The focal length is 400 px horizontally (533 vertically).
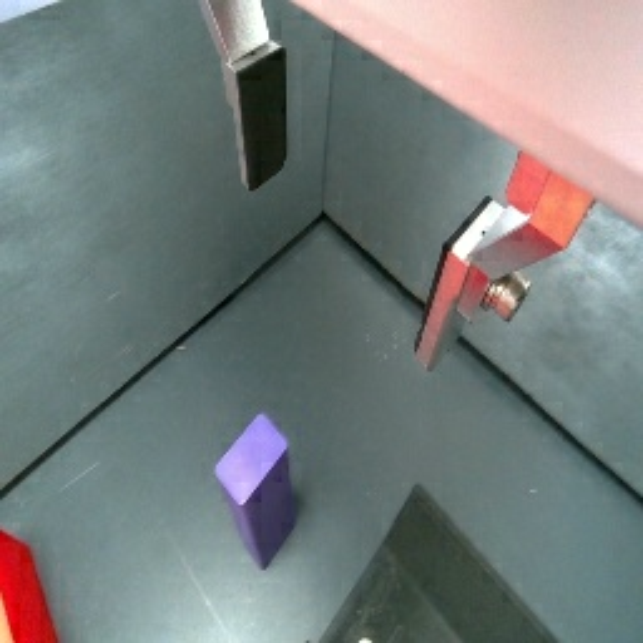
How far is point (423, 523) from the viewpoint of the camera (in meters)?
0.249

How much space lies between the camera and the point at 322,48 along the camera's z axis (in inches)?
15.86

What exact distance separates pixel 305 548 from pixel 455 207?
24.0 centimetres

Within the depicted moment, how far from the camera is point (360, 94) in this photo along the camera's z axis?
1.252 feet

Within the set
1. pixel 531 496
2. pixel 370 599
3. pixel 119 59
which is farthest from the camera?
pixel 119 59

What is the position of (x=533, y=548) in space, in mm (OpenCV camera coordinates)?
(152, 117, 269)

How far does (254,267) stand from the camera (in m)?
0.381

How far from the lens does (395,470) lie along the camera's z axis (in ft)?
0.967

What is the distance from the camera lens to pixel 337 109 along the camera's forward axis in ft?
1.332

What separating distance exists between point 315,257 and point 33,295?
0.238 m

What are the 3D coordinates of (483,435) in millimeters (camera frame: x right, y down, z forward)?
(133, 66, 308)

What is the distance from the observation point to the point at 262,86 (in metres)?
0.121

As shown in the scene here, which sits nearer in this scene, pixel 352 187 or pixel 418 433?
pixel 418 433

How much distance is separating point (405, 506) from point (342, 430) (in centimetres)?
7.1

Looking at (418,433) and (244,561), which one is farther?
(418,433)

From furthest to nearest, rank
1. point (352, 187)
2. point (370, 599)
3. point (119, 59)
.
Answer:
point (352, 187) → point (119, 59) → point (370, 599)

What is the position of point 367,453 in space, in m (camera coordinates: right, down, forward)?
(0.041, 0.074, 0.302)

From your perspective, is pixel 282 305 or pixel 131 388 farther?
pixel 282 305

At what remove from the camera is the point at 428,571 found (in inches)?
9.76

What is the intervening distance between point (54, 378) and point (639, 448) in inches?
16.96

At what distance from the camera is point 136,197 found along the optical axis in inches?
12.60

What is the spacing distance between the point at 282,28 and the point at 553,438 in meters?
0.363

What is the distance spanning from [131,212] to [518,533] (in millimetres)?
345
